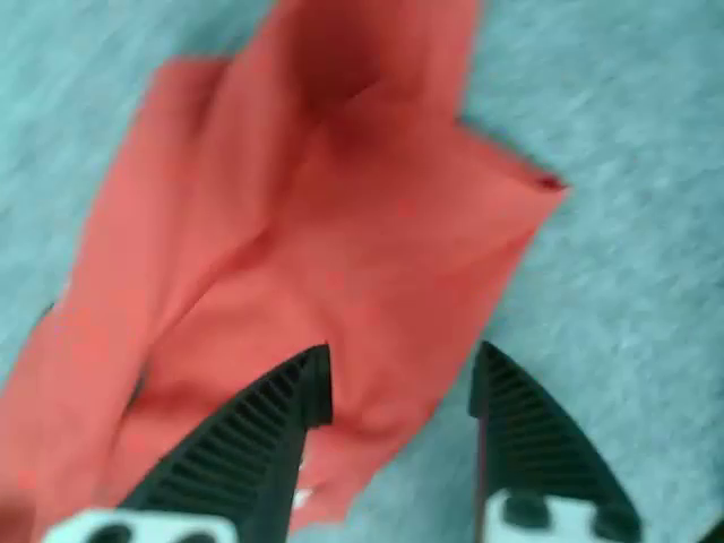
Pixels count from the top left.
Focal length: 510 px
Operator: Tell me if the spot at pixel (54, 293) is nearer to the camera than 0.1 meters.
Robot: no
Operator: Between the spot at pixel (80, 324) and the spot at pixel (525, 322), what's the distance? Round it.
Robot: It's about 0.20 meters.
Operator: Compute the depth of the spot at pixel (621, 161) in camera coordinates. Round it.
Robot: Depth: 0.21 meters.
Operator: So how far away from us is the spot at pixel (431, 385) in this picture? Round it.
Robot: 0.23 meters from the camera.
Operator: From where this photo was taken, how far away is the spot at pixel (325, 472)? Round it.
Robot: That's 0.24 meters.
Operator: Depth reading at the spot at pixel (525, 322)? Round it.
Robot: About 0.22 meters.
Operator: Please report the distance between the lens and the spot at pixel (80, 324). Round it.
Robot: It's about 0.24 meters away.
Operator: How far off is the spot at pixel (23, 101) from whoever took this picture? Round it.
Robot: Looks like 0.23 meters.
